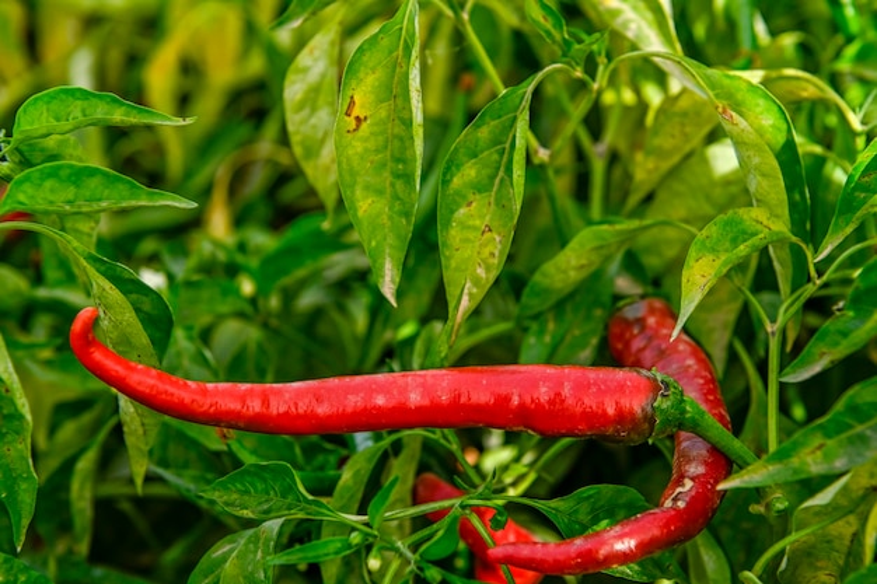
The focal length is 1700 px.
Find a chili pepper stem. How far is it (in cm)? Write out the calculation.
Position in the image: (715, 433)
Endpoints: (684, 406), (751, 464)
Apparent span = √((751 − 684)² + (464 − 406)²) = 89 px
Real span ≈ 2.2 cm
Depth = focal length × real span ÷ apparent span = 1700 × 2.2 ÷ 89 = 42.0 cm
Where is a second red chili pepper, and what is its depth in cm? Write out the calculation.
Position in the image: (687, 462)
Endpoints: (605, 569), (689, 339)
Apparent span = √((689 − 605)² + (569 − 339)²) = 245 px
Real span ≈ 5.9 cm
Depth = focal length × real span ÷ apparent span = 1700 × 5.9 ÷ 245 = 40.9 cm
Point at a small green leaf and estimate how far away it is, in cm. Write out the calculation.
Position in the image: (481, 199)
Endpoints: (453, 336), (512, 87)
Apparent span = √((512 − 453)² + (336 − 87)²) = 256 px
Real span ≈ 6.5 cm
Depth = focal length × real span ÷ apparent span = 1700 × 6.5 ÷ 256 = 43.2 cm
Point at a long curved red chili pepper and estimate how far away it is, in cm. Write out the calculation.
Position in the image: (398, 397)
Endpoints: (79, 359), (680, 397)
Apparent span = √((680 − 79)² + (397 − 359)²) = 602 px
Real span ≈ 14.6 cm
Depth = focal length × real span ÷ apparent span = 1700 × 14.6 ÷ 602 = 41.2 cm
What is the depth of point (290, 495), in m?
0.424
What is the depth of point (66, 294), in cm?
55.7
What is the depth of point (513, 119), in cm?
44.0
